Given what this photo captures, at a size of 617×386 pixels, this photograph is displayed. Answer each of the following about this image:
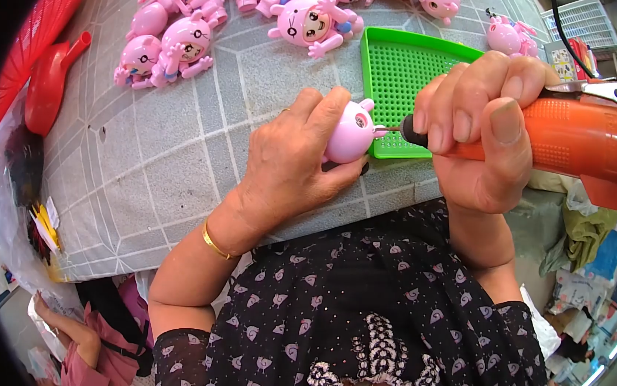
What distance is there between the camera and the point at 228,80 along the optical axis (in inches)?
8.89

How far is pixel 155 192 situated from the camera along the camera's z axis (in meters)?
0.251

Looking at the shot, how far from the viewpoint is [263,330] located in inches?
6.14

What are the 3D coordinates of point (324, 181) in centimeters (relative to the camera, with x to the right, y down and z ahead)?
(1.3, -1.0, 19.6)

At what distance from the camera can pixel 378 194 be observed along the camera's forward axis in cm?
25.6

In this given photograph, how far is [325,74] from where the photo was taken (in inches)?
9.01

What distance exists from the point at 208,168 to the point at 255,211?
0.102 m

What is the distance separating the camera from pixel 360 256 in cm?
23.0

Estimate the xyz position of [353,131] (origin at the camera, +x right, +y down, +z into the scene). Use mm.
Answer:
(37, -52, 186)

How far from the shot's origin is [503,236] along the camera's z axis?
0.580 ft

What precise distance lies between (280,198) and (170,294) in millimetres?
183

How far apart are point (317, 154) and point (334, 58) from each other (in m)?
0.135

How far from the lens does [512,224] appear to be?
415 millimetres

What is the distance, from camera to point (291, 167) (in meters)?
0.171

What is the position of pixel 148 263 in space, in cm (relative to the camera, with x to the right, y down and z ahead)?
(-24.1, 10.2, 26.6)

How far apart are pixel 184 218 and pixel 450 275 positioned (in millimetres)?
306
